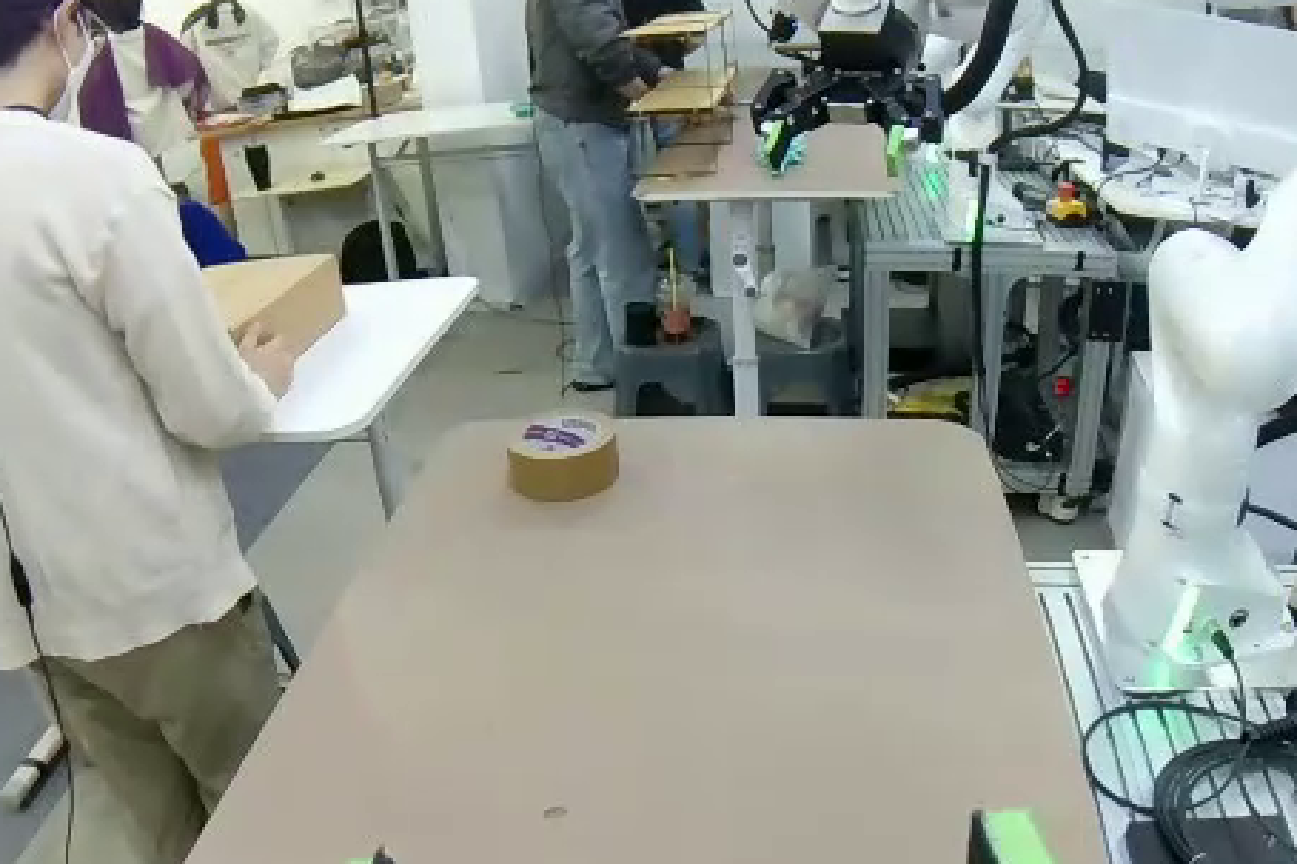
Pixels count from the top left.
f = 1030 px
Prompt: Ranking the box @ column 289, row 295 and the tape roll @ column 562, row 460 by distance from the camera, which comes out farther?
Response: The box.

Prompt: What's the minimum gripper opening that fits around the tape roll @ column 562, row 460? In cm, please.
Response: Best guess: 11 centimeters.

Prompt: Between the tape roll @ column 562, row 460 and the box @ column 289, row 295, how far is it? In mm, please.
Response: Just about 609 millimeters.

